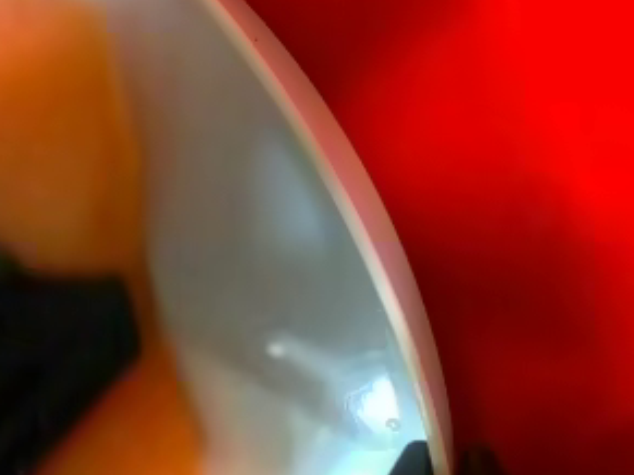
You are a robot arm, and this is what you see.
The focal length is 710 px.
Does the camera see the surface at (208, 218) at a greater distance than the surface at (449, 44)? Yes.
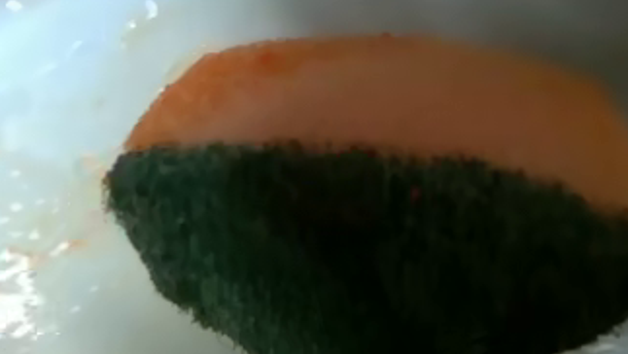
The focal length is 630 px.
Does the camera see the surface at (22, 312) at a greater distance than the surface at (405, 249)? Yes.
